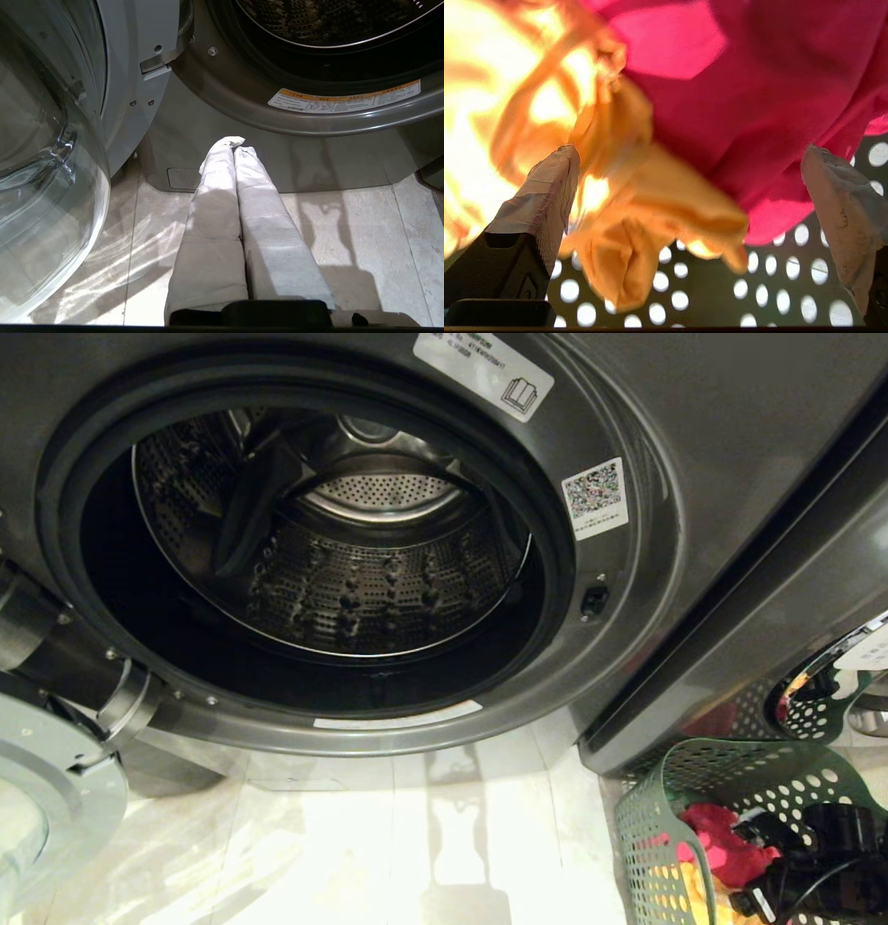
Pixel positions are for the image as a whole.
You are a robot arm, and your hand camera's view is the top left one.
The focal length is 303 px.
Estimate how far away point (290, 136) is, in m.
0.53
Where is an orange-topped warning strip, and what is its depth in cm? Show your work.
Pixel: (345, 100)
Endpoints: (267, 103), (418, 93)
Apparent size = √((418 - 267)² + (103 - 93)²) = 151 px
True size ≈ 24.6 cm
Depth = focal length × true size / apparent size = 303 × 24.6 / 151 = 49.4 cm
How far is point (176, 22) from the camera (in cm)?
26.9
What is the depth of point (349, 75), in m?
0.47
